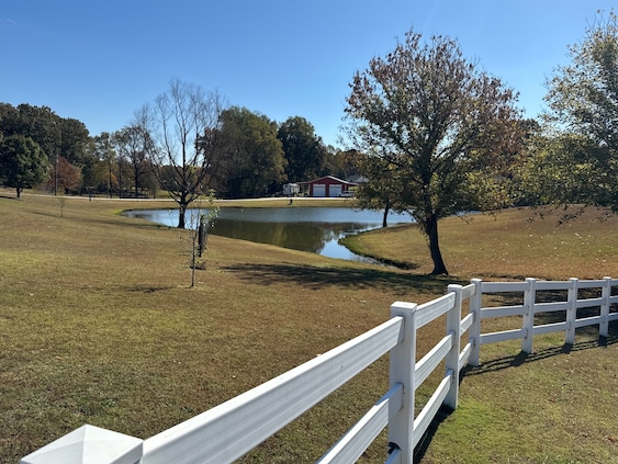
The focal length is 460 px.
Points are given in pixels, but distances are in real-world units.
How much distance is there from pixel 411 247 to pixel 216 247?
14.1 metres

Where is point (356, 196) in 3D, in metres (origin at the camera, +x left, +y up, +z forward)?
(-2.03, 1.52, 19.88)

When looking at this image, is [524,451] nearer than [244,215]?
Yes

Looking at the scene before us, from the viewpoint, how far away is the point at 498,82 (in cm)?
1745

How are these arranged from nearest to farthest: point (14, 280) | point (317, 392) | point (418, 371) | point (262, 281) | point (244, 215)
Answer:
point (317, 392), point (418, 371), point (14, 280), point (262, 281), point (244, 215)

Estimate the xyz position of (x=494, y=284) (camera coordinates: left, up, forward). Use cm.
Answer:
(-250, -71, 623)

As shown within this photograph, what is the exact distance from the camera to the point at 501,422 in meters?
4.69

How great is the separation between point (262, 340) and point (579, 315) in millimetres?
8443

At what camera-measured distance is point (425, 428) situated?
378cm

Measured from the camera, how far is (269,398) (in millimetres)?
1648

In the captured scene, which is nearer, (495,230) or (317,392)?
(317,392)

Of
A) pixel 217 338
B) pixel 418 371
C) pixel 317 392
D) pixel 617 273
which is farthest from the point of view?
pixel 617 273

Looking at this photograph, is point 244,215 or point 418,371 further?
point 244,215

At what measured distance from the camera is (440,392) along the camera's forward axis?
4369 millimetres

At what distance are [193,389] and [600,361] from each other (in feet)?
20.6

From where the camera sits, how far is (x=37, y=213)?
27121 millimetres

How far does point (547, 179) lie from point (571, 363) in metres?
10.2

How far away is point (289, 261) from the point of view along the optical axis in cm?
1875

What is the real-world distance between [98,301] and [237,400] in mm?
6997

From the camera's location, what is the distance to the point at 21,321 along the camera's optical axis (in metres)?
6.14

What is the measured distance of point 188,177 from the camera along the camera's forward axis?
33.5 m

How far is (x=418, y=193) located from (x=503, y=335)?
11711 mm

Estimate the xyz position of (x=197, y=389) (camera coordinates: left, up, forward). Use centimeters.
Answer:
(113, -160, 474)
